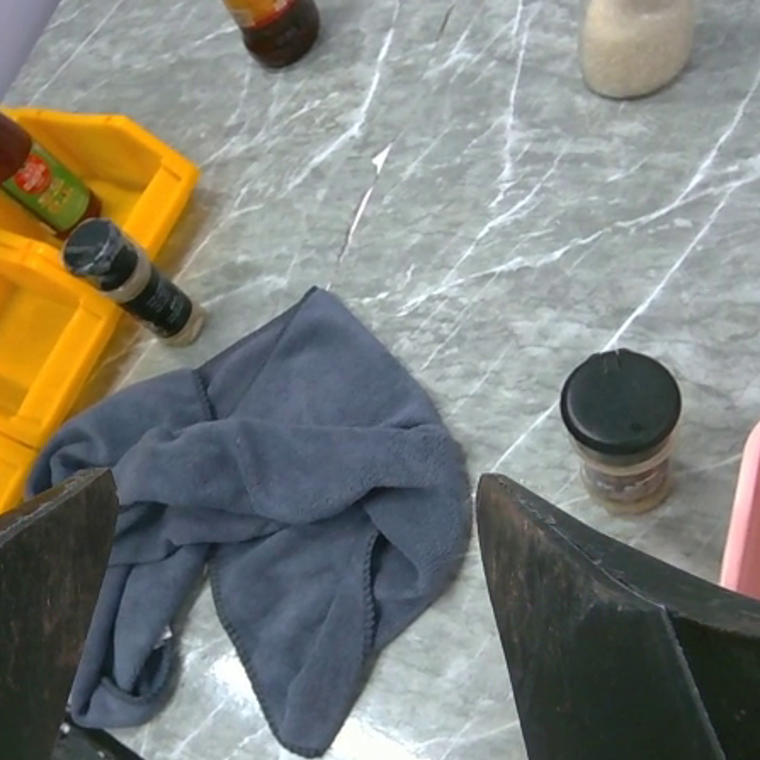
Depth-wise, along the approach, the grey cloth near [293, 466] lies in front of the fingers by 13.4cm.
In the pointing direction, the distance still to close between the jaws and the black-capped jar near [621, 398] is 7.7cm.
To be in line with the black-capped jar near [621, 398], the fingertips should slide 11.6cm to the right.
